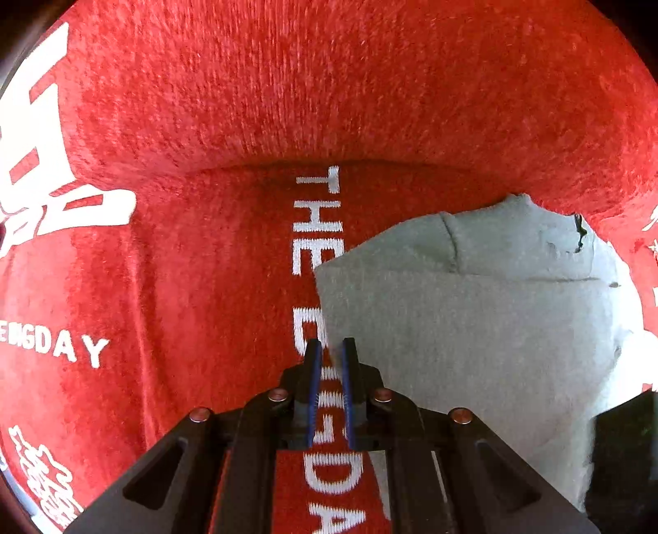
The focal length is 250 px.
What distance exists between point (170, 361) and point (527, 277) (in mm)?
267

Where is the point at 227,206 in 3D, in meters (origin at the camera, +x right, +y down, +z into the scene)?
(-0.073, -0.051, 0.165)

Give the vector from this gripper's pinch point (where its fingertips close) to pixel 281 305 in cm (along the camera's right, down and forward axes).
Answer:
(-2.9, -1.8, 1.9)

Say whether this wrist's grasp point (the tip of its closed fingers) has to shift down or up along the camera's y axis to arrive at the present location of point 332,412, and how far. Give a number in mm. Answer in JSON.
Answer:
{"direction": "down", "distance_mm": 40}

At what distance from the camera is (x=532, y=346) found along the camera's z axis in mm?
137

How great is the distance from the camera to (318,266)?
0.155m

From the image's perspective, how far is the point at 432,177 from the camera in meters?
0.183

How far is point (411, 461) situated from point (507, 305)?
14.6cm

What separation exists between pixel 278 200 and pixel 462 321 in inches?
5.75

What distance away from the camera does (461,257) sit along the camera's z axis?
0.154 meters

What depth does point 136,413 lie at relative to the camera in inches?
4.77

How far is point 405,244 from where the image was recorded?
0.158 metres

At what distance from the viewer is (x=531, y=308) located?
14.5cm

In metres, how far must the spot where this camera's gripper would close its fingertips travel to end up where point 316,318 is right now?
0.022

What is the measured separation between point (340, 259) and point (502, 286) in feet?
0.387

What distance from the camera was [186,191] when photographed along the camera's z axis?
0.551 ft

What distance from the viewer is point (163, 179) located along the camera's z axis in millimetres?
171

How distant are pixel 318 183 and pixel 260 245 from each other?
60mm

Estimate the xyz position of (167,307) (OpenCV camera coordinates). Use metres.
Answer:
(-0.110, 0.020, 0.146)

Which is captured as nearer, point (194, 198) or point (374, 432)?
point (374, 432)

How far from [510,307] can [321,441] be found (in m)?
0.153

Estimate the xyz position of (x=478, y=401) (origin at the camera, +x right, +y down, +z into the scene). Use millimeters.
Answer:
(94, 79, 127)

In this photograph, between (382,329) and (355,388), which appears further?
(382,329)

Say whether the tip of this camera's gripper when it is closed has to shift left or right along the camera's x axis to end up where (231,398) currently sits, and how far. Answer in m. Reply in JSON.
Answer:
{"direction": "left", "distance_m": 0.057}
